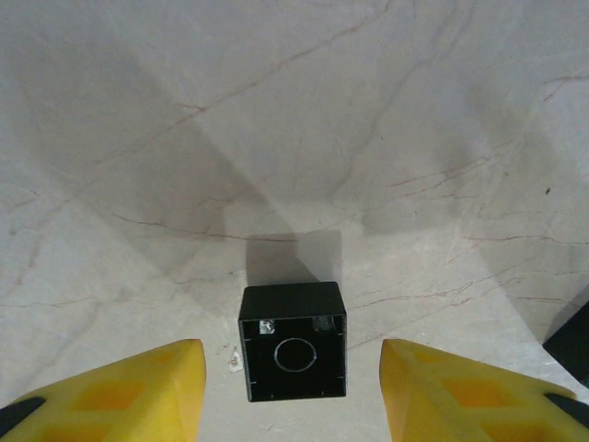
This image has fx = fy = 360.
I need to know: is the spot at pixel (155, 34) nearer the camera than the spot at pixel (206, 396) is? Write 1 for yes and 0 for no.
1
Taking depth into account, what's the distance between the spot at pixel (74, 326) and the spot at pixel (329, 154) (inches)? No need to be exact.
4
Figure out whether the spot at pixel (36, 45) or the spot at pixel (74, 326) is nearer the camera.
spot at pixel (36, 45)
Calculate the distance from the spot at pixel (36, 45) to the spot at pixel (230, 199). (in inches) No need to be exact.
3
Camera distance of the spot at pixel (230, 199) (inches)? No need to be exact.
5
